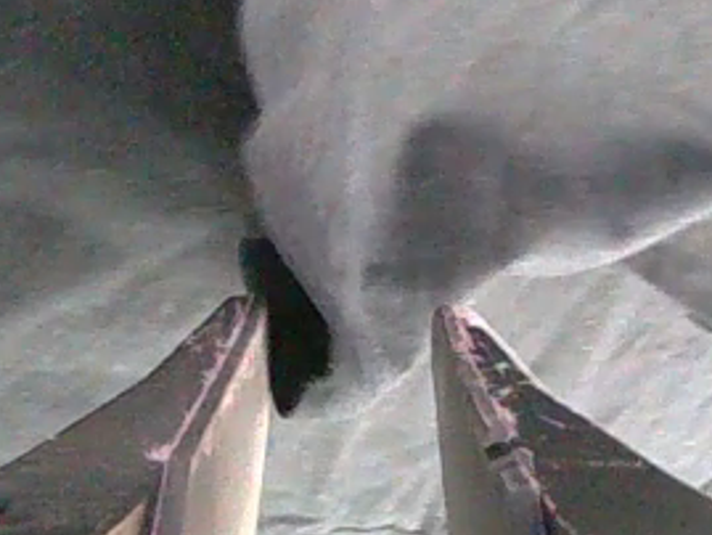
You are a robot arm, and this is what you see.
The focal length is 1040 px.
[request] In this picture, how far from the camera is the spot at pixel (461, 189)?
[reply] 7.6 in
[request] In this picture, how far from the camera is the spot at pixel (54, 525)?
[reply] 2.8 in
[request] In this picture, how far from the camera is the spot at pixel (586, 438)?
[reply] 3.8 in
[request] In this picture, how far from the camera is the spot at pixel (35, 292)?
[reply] 6.0 in
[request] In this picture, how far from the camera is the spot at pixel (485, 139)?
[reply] 7.7 in
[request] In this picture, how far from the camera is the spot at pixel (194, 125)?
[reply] 6.0 in
